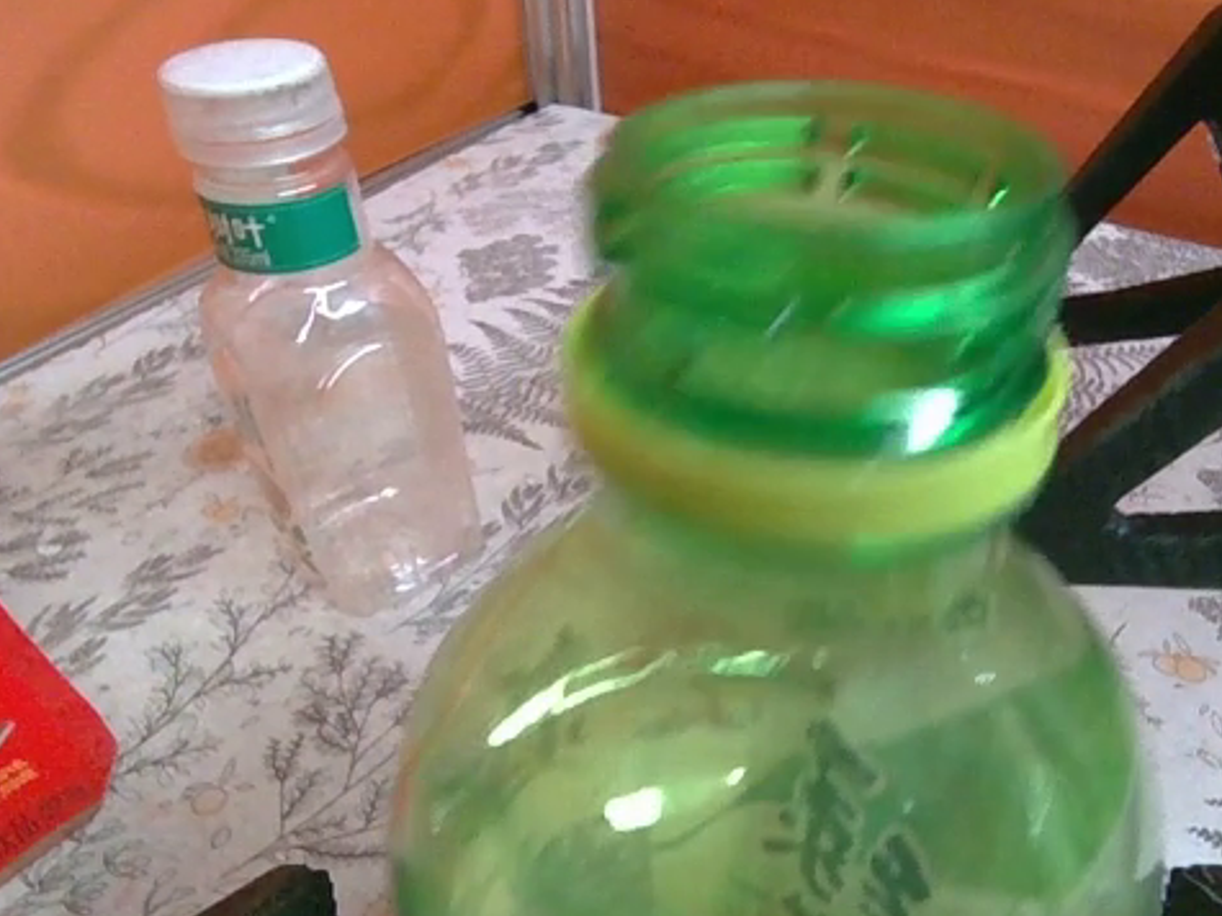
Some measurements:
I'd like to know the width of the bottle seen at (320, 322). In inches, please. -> ~2.4 inches
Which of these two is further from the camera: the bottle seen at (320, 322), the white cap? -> the bottle
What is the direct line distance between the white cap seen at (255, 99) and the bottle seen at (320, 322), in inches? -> ~2.2 inches
